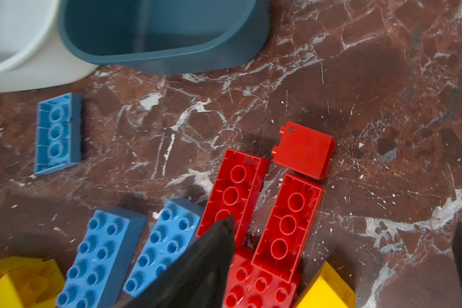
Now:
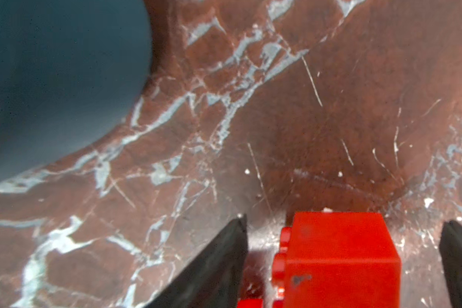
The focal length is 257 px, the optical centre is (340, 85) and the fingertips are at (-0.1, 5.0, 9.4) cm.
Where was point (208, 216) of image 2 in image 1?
[259, 116]
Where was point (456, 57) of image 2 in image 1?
[390, 79]
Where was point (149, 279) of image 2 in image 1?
[224, 136]
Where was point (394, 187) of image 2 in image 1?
[345, 131]
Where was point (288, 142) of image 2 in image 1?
[303, 95]
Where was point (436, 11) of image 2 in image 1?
[385, 58]
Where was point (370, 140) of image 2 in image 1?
[340, 105]
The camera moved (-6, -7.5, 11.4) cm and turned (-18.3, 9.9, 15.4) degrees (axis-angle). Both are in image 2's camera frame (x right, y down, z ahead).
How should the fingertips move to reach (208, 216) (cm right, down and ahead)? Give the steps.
Same point in image 1: (259, 116)
Lens distortion: small
With the camera's turn undone = (259, 116) rotated by (18.3, -9.9, -15.4) degrees = (208, 62)
Parallax in y = 62 - 216 = -154 px
Pixels from centre = 62 - 85 = -23 px
Depth = (focal length * move down - pixels from centre * move ahead) / parallax = (257 * (-7.5) - (-23) * 11.4) / (-154) = (-1927.5 - (-262.2)) / (-154) = -1665.3 / (-154) = 10.8 cm
Right of the camera ≈ -5.6 cm
Down from the camera ≈ 5.1 cm
Offset = (right, down, depth) - fingertips = (-5.6, 5.1, 10.8) - (-0.1, 5.0, 9.4) = (-5.5, 0.1, 1.4) cm
If I closed now, would that point be between the fingertips? no
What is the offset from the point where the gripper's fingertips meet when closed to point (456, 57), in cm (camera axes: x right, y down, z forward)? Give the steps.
Same point in image 1: (390, 79)
Lens distortion: small
With the camera's turn undone = (390, 79) rotated by (18.3, -9.9, -15.4) degrees = (332, -13)
Parallax in x = 332 - 456 = -124 px
Pixels from centre = 332 - 340 = -8 px
Depth = (focal length * move right - pixels from centre * move ahead) / parallax = (257 * (-6) - (-8) * 11.4) / (-124) = (-1542 - (-91.2)) / (-124) = -1450.8 / (-124) = 11.7 cm
Right of the camera = (x - centre x) * depth / focal length = (456 - 340) * 11.7 / 257 = 5.3 cm
Down from the camera = (y - centre y) * depth / focal length = (57 - 85) * 11.7 / 257 = -1.3 cm
Offset = (right, down, depth) - fingertips = (5.3, -1.3, 11.7) - (-0.1, 5.0, 9.4) = (5.4, -6.3, 2.3) cm
If I closed now, would that point be between the fingertips? no
